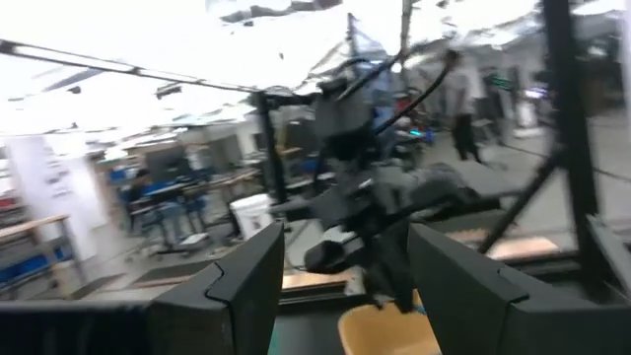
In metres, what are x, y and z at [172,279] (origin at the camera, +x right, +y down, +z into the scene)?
(-1.643, 1.115, 3.567)

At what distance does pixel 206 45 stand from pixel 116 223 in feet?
10.59

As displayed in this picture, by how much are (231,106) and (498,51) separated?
4115 millimetres

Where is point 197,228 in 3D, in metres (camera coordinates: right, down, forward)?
(-1.852, 0.737, 4.891)

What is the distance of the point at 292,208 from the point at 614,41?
17.088 feet

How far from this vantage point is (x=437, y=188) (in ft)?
0.96

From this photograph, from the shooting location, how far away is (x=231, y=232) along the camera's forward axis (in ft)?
15.38

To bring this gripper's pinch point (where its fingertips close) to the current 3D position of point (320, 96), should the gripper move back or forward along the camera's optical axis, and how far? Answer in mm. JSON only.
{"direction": "forward", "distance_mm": 222}

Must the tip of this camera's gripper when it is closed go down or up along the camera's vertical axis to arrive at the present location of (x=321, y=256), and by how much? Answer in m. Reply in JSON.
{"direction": "down", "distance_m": 0.066}

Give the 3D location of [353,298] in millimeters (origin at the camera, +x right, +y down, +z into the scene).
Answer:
(71, 239, 647)

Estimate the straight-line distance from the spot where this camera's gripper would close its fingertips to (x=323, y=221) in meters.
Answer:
0.21

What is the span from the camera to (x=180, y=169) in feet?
14.74

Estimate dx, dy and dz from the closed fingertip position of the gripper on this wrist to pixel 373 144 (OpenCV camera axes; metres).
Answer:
(0.049, -0.058, 0.238)

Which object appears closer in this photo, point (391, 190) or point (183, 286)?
point (183, 286)

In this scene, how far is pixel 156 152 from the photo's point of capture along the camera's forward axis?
14.101ft

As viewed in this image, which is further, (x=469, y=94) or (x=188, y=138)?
(x=188, y=138)

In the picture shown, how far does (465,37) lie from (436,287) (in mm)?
5243

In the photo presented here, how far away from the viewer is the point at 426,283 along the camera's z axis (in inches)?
3.63

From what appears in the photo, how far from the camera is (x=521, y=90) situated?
15.322 feet

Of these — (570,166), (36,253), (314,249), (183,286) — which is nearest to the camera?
(183,286)

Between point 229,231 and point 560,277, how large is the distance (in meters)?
4.57

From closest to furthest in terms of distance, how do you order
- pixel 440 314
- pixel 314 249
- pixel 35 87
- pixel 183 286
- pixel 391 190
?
1. pixel 183 286
2. pixel 440 314
3. pixel 391 190
4. pixel 314 249
5. pixel 35 87

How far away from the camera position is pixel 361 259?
0.33 meters

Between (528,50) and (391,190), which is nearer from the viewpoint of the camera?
(391,190)

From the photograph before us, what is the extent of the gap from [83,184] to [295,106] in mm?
5091

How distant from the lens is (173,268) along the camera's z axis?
392.7 centimetres

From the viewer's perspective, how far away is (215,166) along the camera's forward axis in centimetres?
526.8
